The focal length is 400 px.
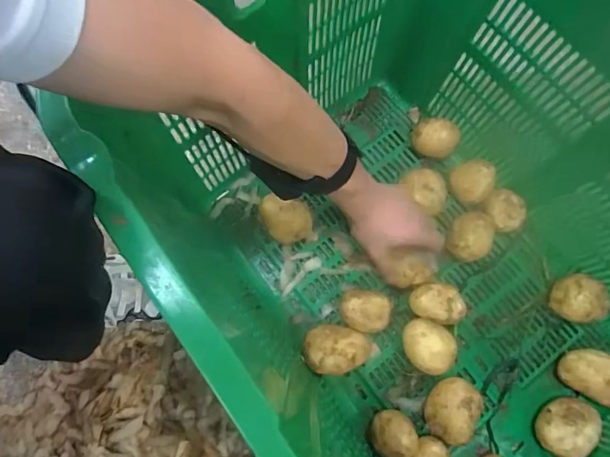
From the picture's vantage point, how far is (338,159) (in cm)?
37.3

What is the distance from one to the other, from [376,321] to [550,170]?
0.292 meters

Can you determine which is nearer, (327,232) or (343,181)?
(343,181)

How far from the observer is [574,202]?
1.715 feet

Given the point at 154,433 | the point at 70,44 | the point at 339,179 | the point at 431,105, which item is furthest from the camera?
the point at 431,105

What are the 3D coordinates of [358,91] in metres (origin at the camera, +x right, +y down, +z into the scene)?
(0.089, -0.231, 0.681)

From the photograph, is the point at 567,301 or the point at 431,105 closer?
the point at 567,301

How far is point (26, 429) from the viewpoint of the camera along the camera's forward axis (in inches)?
21.44

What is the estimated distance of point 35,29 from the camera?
16.7 centimetres

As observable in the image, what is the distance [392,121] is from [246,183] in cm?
25.9

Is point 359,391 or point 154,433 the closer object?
point 154,433

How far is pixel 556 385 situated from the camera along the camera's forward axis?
1.868 ft

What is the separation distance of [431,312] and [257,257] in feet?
0.850

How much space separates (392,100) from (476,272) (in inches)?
11.99

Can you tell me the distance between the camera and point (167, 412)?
514 mm

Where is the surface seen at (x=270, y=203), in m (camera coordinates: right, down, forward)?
(-0.051, -0.036, 0.574)

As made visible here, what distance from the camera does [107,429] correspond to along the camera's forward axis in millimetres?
502

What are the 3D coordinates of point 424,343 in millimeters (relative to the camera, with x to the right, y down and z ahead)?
(157, 151, 535)

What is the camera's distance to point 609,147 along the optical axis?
444 mm

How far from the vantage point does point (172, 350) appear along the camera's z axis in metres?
0.580

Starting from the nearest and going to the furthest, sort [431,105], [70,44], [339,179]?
[70,44] < [339,179] < [431,105]

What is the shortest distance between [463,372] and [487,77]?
15.79 inches

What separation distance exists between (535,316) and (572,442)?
0.521ft
